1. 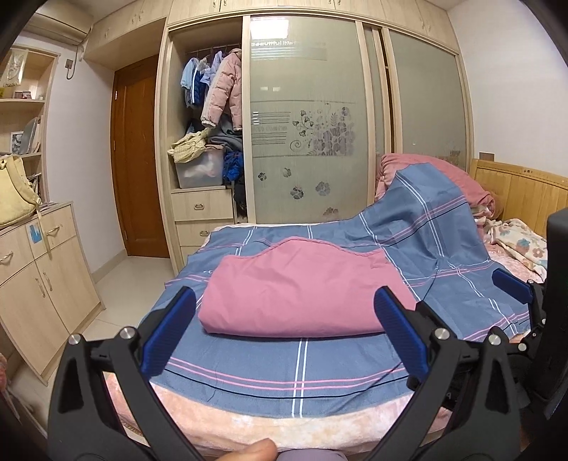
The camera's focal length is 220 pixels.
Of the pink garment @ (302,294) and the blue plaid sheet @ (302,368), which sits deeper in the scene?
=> the pink garment
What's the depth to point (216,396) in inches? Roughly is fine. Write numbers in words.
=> eleven inches
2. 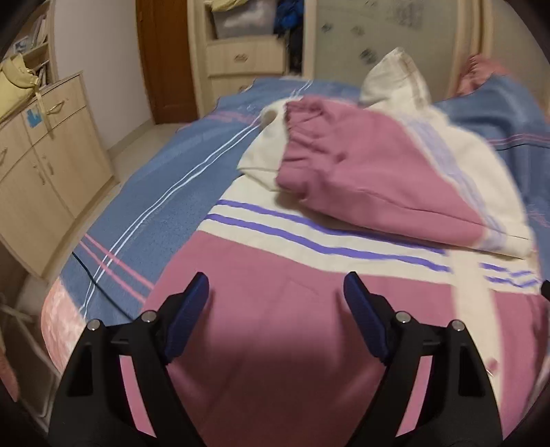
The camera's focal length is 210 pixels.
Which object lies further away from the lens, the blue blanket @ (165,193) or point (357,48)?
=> point (357,48)
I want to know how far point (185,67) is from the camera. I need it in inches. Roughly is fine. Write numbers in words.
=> fifty inches
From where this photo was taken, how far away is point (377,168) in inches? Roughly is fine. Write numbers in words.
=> six inches
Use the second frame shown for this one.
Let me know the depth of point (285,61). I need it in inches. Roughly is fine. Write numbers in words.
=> thirty-four inches
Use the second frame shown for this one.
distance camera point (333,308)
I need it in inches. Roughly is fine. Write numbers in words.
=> five inches
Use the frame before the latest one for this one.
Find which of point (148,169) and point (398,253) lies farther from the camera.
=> point (148,169)
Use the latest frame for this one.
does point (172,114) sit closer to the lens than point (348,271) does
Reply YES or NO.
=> NO
